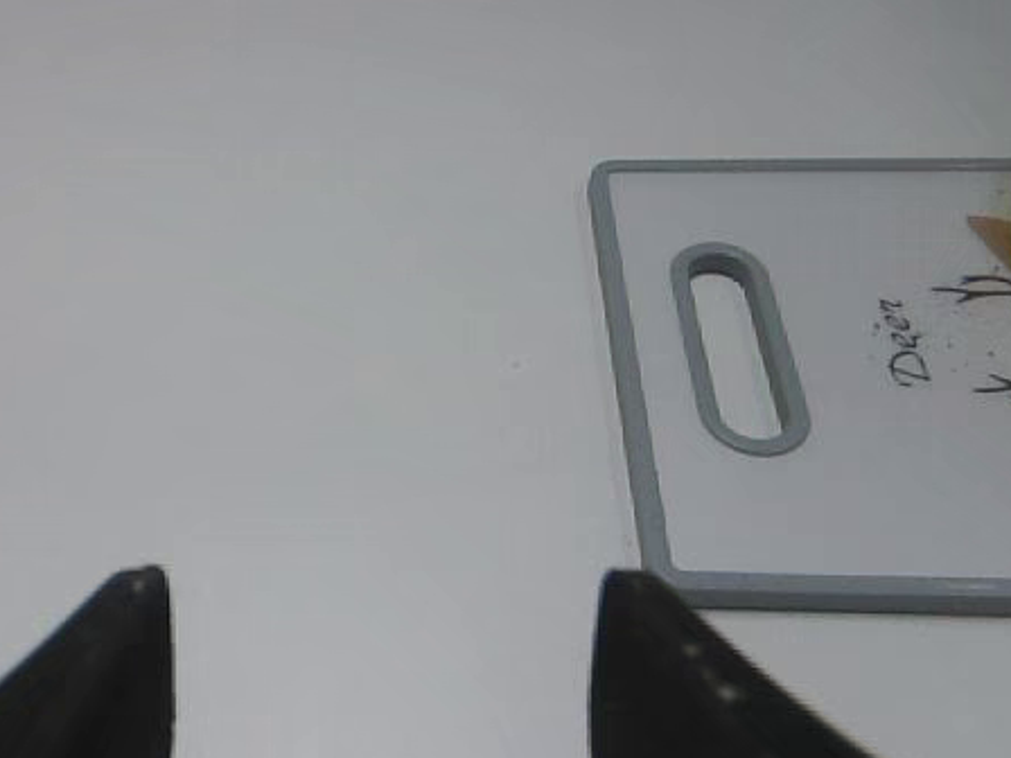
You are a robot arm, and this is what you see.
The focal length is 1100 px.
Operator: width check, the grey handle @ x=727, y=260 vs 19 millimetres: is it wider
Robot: Yes
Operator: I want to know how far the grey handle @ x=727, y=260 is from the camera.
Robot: I'd say 47.6 centimetres.
